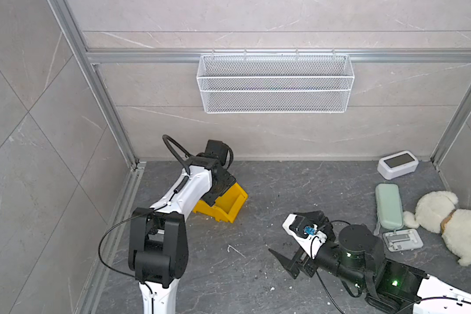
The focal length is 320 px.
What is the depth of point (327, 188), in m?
1.15
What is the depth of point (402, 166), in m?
1.16
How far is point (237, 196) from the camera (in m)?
1.07
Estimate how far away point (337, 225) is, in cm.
105.0
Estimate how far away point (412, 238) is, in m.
0.99
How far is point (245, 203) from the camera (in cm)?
108.9
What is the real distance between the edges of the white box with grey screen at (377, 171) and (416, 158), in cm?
15.6
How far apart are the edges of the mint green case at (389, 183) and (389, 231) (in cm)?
17.9
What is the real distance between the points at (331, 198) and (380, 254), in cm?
59.9
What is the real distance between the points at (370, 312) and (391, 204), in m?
0.37
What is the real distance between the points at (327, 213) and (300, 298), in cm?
31.2
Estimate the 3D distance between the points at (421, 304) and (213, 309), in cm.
56.3
